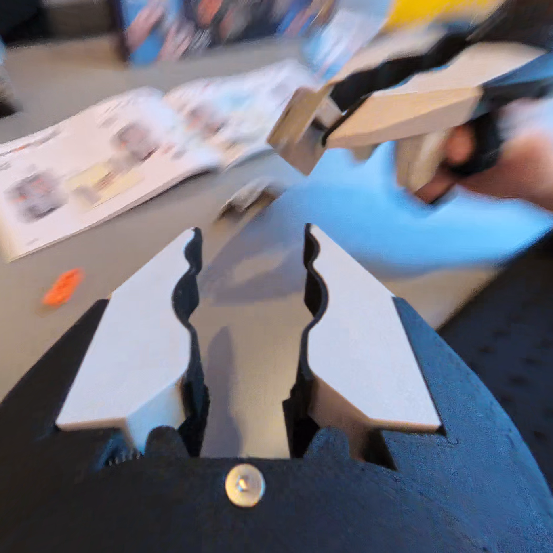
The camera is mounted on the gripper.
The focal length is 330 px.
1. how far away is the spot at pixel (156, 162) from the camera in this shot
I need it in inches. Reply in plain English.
The spot at pixel (156, 162) sits about 10.5 inches away.
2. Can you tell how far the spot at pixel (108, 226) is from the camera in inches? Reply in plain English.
Roughly 9.5 inches.
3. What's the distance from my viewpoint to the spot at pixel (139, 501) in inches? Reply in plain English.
About 1.9 inches from the camera.
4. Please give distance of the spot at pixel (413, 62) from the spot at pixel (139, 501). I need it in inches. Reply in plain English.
That's roughly 8.1 inches.
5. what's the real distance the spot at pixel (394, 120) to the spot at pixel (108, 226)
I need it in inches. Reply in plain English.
Around 8.3 inches, point to point.
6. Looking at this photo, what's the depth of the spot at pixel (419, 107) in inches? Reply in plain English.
That's 5.3 inches.
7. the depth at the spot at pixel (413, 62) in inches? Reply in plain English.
It's about 6.5 inches away.
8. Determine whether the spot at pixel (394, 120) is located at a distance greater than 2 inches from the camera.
yes
